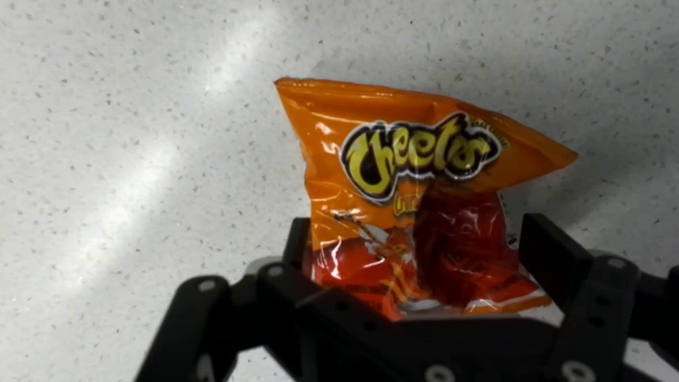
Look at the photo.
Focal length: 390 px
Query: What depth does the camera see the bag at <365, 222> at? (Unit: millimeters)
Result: Estimated at 167 millimeters.
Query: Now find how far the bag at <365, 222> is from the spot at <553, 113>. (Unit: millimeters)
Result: Looks like 106 millimeters.
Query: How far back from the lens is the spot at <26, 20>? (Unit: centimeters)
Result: Close to 18.8 centimeters.
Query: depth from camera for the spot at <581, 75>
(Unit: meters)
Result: Roughly 0.181 meters from the viewpoint.
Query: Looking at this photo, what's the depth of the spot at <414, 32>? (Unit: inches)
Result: Estimated at 7.1 inches.
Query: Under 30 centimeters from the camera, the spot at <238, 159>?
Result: Yep
